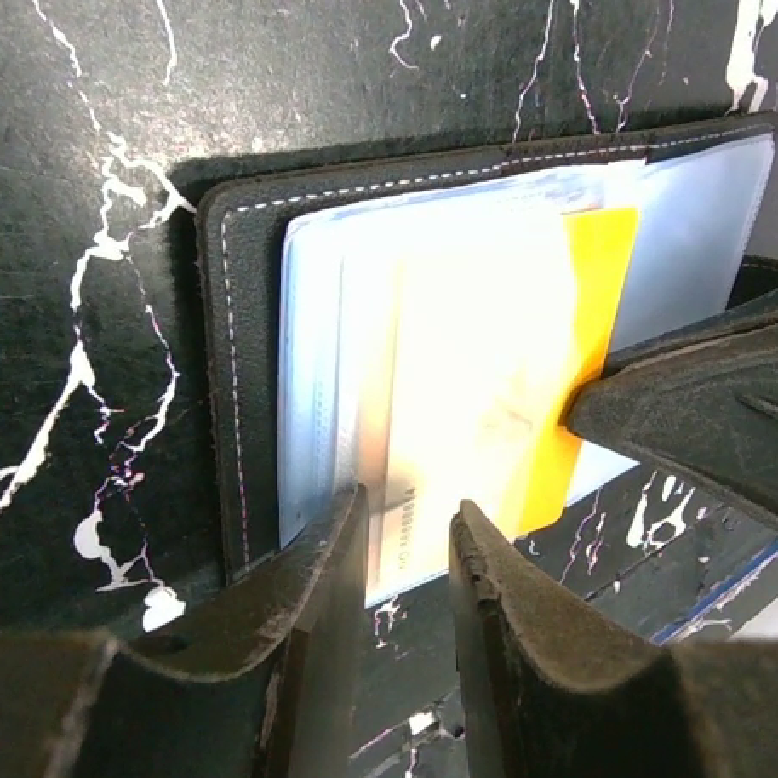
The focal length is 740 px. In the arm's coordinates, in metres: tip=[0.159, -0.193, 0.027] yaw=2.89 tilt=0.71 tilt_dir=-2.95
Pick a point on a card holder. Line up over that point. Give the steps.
Card holder: pixel (249, 208)
Going straight down, the gripper lands at: (393, 495)
Error right in the image ≈ -0.021 m
Error up in the image ≈ 0.062 m
Image right, in the arm's axes = (cos(yaw), sin(yaw)) = (cos(2.89), sin(2.89)) = (-0.969, 0.249)
Image up, in the arm's axes = (-sin(yaw), cos(yaw)) = (-0.249, -0.969)
Move = error right * image right + error up * image up = -0.021 * (-0.969, 0.249) + 0.062 * (-0.249, -0.969) = (0.005, -0.065) m
Target = tip + move = (0.159, -0.193) + (0.005, -0.065) = (0.164, -0.258) m
Length of the move = sqrt(0.005^2 + (-0.065)^2) = 0.065 m
Lined up already (within 0.02 m)? 0.065 >= 0.02, so no
